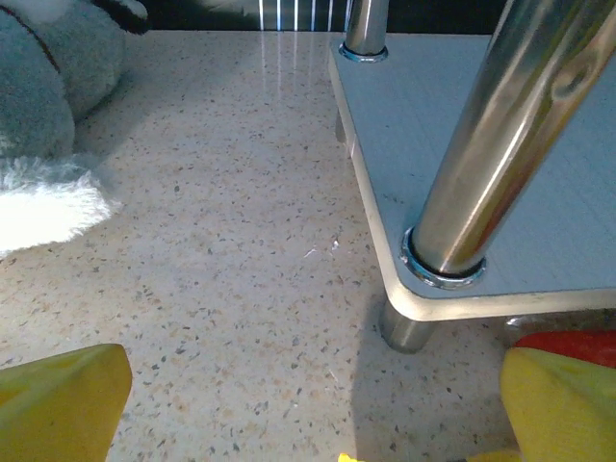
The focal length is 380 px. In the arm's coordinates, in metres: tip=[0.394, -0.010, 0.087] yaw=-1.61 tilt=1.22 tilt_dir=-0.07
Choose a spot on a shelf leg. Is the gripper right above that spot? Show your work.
Shelf leg: pixel (481, 163)
Where the gripper would land: (301, 445)
Error right in the image ~ 0.043 m
Error up in the image ~ 0.043 m
Image right, in the arm's axes = (cos(yaw), sin(yaw)) = (cos(-1.61), sin(-1.61)) = (-0.039, -0.999)
Image up, in the arm's axes = (-sin(yaw), cos(yaw)) = (0.999, -0.039)
Move = error right * image right + error up * image up = 0.043 * (-0.039, -0.999) + 0.043 * (0.999, -0.039) = (0.041, -0.045) m
Target = tip + move = (0.394, -0.010) + (0.041, -0.045) = (0.435, -0.055) m
Length of the move = sqrt(0.041**2 + (-0.045)**2) = 0.061 m
Lined up (within 0.02 m)? 0.061 >= 0.02, so no
